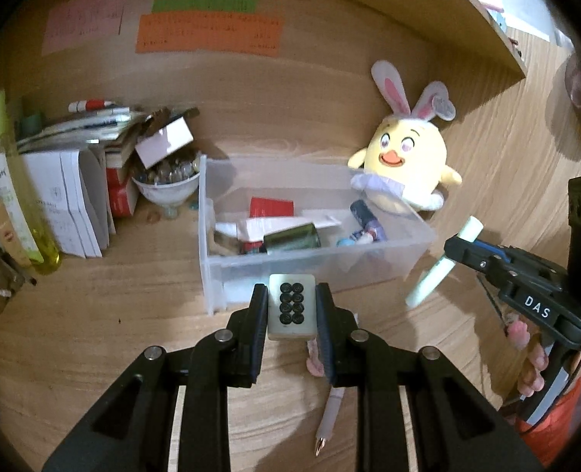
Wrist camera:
Operator: Between the pink pen at (x=331, y=413) and the pale mahjong tile at (x=292, y=310), what's closest to the camera?
Robot: pale mahjong tile
Operator: In terms of distance from the camera, by what margin does the spot at (x=145, y=189) exceed the tube at (x=435, y=275)? In cm, please. Digits only.
Robot: 6.9
Operator: Please report the distance between the lens and the red box at (x=272, y=207). In cm, please. Digits only.
Robot: 29.5
Operator: Estimate how far from the lens the spot at (x=220, y=312) is. In cm, please. Digits only.
Robot: 20.9
Operator: please estimate depth for the spot at (x=248, y=111)
In cm, please. Digits only.
Robot: 32.7
Operator: At what distance from the camera does the spot at (x=309, y=85) appear? In cm, please. Digits only.
Robot: 32.6
